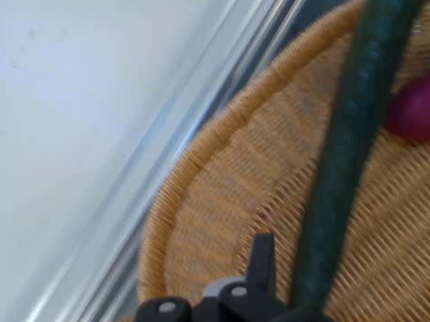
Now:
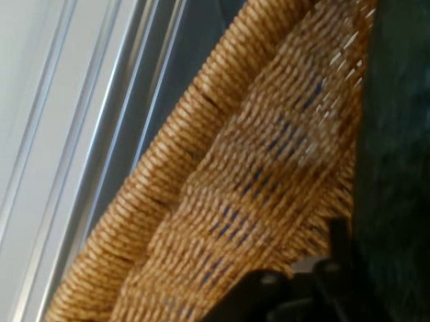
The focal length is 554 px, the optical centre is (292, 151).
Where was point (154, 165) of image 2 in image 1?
[245, 97]
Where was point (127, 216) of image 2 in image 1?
[227, 117]
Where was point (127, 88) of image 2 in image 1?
[231, 86]
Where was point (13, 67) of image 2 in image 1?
[173, 63]
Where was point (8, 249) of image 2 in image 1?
[145, 157]
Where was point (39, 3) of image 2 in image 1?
[196, 33]
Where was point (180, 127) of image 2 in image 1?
[260, 83]
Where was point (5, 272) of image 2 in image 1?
[141, 168]
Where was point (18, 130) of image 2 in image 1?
[167, 96]
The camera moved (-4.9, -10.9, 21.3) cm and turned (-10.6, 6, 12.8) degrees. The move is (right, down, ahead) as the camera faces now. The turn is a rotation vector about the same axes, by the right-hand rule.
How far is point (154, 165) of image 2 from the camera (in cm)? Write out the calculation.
Same point in image 1: (245, 97)
Lens distortion: small
With the camera's turn undone = (245, 97) rotated by (10.6, -6, -12.8) degrees = (160, 9)
Parallax in y = 9 − 165 = -156 px
Pixels from centre = 9 − 151 = -142 px
Depth = (focal length × move down − pixels from centre × move ahead) / parallax = (554 × (-10.9) − (-142) × 21.3) / (-156) = (-6038.6 − (-3024.6)) / (-156) = -3014 / (-156) = 19.3 cm
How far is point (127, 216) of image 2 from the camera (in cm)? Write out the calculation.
Same point in image 1: (227, 117)
Lens distortion: small
With the camera's turn undone = (227, 117) rotated by (10.6, -6, -12.8) degrees = (147, 34)
Parallax in y = 34 − 216 = -182 px
Pixels from centre = 34 − 151 = -117 px
Depth = (focal length × move down − pixels from centre × move ahead) / parallax = (554 × (-10.9) − (-117) × 21.3) / (-182) = (-6038.6 − (-2492.1)) / (-182) = -3546.5 / (-182) = 19.5 cm
